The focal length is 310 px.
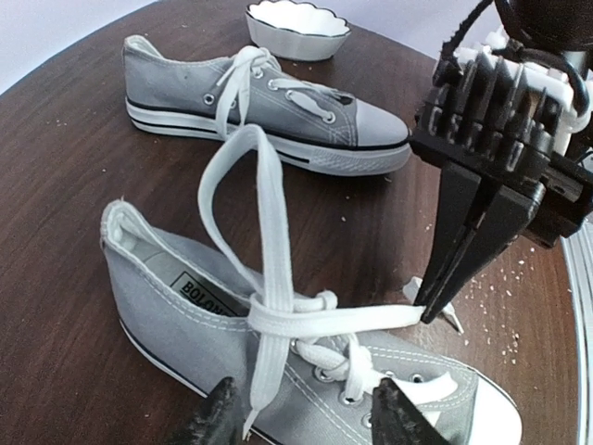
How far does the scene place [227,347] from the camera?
4.49 inches

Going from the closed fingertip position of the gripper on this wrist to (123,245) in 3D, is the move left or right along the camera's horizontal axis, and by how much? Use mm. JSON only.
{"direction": "left", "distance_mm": 78}

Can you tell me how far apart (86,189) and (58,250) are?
0.054 m

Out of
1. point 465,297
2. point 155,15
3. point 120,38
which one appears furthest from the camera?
point 155,15

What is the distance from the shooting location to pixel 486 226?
0.123m

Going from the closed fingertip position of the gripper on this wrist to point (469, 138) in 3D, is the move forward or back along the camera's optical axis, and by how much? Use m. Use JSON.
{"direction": "back", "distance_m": 0.032}

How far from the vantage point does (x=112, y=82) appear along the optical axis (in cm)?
26.8

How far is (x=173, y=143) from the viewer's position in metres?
0.237

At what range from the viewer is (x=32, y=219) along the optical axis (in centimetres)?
17.1

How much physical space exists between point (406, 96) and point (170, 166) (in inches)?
11.95

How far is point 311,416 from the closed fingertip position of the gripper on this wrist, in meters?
0.032

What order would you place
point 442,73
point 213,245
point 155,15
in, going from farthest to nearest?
point 155,15 > point 213,245 > point 442,73

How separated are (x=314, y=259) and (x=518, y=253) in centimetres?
21.3

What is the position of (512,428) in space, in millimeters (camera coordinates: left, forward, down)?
(-117, 125, 111)

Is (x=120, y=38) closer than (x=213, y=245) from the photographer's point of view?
No

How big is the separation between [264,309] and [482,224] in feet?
0.327

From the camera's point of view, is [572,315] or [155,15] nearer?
[572,315]

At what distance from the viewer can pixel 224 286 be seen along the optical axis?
127 millimetres

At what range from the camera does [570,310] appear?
0.240 metres

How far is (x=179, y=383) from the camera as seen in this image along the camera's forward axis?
148mm

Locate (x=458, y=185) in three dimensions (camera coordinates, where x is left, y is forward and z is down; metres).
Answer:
(-0.070, 0.130, -0.021)

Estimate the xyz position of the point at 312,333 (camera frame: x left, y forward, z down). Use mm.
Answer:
(-3, 106, 36)

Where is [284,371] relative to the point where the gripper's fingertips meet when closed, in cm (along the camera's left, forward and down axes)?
(0.9, 2.4, 0.3)

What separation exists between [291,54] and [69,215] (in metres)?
0.303

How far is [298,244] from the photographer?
0.212 metres

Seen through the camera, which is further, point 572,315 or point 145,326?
point 572,315

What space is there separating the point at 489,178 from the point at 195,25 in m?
0.446
